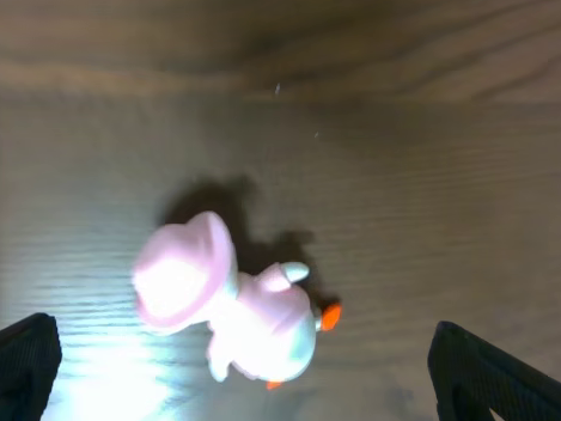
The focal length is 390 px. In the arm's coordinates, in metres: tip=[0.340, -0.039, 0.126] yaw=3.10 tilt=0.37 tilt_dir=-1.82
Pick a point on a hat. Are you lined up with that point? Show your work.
Hat: pixel (182, 269)
Spot straight below the gripper: (223, 269)
Offset right in the picture ≈ -0.020 m
Offset up in the picture ≈ 0.000 m
Picture right, in the arm's axes = (cos(yaw), sin(yaw)) = (cos(3.10), sin(3.10)) = (-0.999, 0.042)
Picture up, in the arm's axes = (-sin(yaw), cos(yaw)) = (-0.042, -0.999)
Move = offset right · picture right + offset up · picture up = -0.020 · (-0.999, 0.042) + 0.000 · (-0.042, -0.999) = (0.020, -0.001) m
Goal = tip + move = (0.340, -0.039) + (0.020, -0.001) = (0.360, -0.040) m
Distance to move = √(0.020² + (-0.001)²) = 0.02002 m
Lined up (within 0.02 m)? 0.02002 ≥ 0.02, so no
